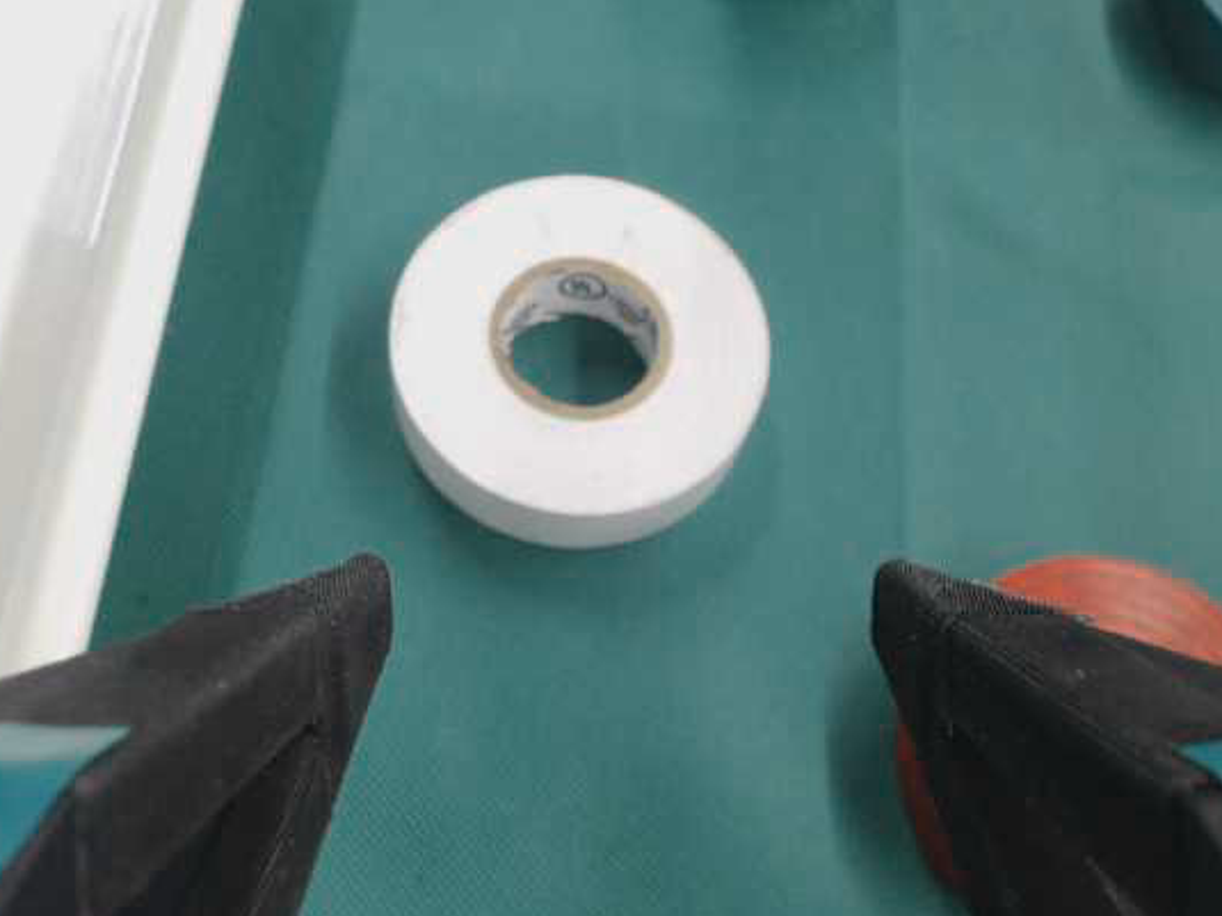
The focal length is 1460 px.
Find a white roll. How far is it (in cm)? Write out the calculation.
Location: (560, 473)
Edges: (391, 362), (768, 362)
Apparent size = 768 - 391 = 377 px
True size ≈ 7.3 cm
Depth = focal length × true size / apparent size = 1460 × 7.3 / 377 = 28.3 cm
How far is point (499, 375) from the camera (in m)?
0.279
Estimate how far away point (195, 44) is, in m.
0.271
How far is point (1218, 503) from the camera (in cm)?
30.9
